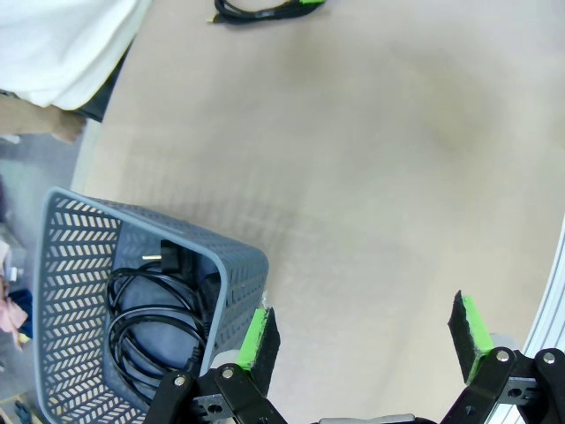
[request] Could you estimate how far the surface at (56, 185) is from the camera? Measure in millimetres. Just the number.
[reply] 1573
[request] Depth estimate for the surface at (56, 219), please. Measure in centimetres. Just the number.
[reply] 27.4
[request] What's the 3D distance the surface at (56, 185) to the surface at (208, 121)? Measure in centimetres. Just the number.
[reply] 176.7
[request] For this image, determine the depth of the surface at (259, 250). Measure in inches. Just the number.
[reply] 12.9
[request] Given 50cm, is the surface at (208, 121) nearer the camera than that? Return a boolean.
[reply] true
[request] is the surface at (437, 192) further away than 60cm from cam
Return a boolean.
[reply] false
